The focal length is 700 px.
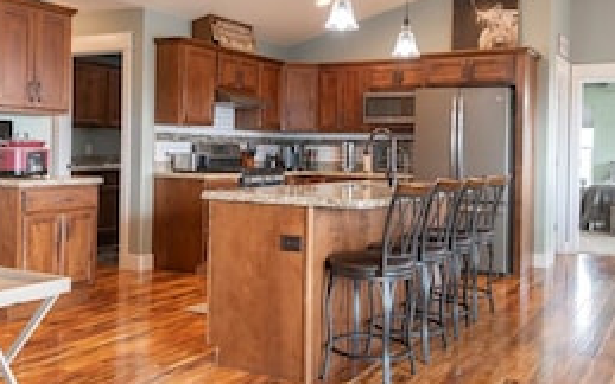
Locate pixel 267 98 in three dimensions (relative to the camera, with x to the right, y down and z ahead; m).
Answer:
(-0.45, -1.05, 7.60)

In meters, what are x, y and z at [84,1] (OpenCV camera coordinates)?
(-2.04, -1.75, 6.16)

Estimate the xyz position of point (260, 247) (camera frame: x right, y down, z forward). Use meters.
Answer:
(-0.25, 0.28, 3.68)

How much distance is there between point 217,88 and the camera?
6.92m

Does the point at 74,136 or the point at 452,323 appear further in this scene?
the point at 74,136

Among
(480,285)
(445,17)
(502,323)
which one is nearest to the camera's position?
(502,323)

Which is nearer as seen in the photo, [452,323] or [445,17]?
[452,323]

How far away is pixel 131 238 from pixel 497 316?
132 inches

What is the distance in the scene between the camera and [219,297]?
151 inches

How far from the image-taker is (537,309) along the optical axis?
526 centimetres

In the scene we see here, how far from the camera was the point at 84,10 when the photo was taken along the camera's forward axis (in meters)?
6.55

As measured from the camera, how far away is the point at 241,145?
304 inches

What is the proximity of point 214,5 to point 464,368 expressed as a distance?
4.26 metres

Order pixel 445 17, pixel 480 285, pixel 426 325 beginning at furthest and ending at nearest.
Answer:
pixel 445 17
pixel 480 285
pixel 426 325

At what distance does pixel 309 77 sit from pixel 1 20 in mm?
3812

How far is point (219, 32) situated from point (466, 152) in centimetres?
270

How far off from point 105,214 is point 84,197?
220cm

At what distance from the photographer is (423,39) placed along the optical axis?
24.5 ft

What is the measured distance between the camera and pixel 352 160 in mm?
7970

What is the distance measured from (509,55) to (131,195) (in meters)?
3.81

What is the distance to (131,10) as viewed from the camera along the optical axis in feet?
20.8

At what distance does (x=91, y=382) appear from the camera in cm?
346

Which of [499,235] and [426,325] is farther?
[499,235]
